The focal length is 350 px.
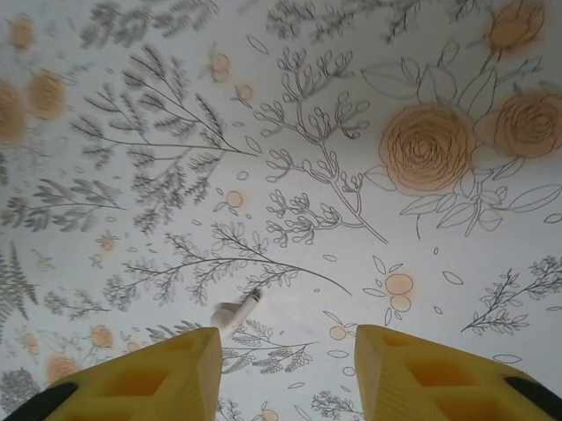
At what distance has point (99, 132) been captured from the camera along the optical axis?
0.672 ft

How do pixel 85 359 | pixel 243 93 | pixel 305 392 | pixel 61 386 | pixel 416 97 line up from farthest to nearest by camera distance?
pixel 85 359
pixel 305 392
pixel 243 93
pixel 416 97
pixel 61 386

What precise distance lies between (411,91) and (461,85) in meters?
0.020

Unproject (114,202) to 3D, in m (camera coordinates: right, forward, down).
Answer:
(-0.102, 0.211, -0.005)

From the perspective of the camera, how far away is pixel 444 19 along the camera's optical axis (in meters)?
0.140

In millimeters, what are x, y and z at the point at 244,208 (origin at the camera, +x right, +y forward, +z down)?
(-19, 185, -1)

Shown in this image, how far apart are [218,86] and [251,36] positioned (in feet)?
0.095

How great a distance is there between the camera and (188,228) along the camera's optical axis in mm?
198

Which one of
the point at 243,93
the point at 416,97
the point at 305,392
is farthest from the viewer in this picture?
the point at 305,392

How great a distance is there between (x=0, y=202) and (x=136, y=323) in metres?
0.132

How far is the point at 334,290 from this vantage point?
0.178 m

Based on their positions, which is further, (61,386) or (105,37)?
(105,37)

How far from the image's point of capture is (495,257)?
0.152 m

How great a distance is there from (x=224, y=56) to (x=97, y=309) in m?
0.184

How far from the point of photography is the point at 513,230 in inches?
5.80

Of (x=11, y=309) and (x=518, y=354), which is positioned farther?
(x=11, y=309)

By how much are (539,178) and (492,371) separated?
4.36 inches

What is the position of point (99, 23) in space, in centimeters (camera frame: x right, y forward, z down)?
(-10.1, 19.0, -10.4)

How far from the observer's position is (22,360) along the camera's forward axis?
10.65 inches

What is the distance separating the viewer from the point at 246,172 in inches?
7.11

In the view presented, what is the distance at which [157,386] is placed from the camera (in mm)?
72

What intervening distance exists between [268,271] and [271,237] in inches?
0.77
